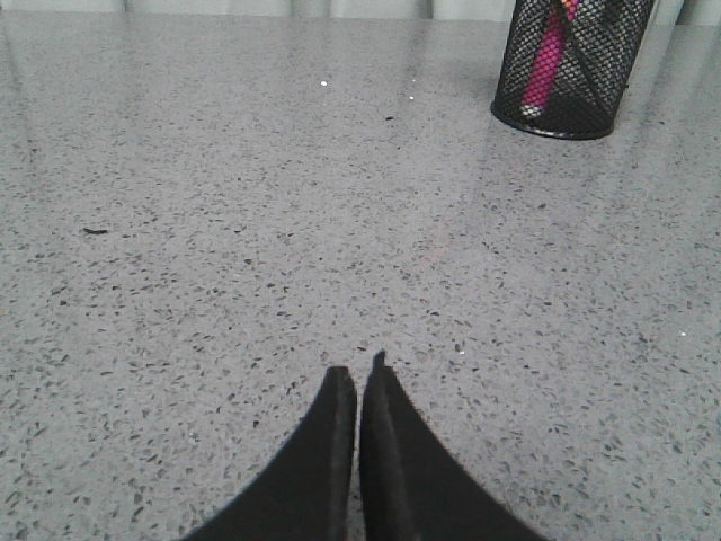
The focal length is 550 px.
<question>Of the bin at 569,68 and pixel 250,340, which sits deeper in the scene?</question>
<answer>bin at 569,68</answer>
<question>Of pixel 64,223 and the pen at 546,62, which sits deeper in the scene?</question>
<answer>pen at 546,62</answer>
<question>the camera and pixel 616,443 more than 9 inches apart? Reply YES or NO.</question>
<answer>NO</answer>
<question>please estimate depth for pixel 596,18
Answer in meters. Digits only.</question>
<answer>0.303</answer>
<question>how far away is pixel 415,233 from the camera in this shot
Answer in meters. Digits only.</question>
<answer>0.246</answer>
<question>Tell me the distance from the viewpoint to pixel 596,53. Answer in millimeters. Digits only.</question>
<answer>312</answer>
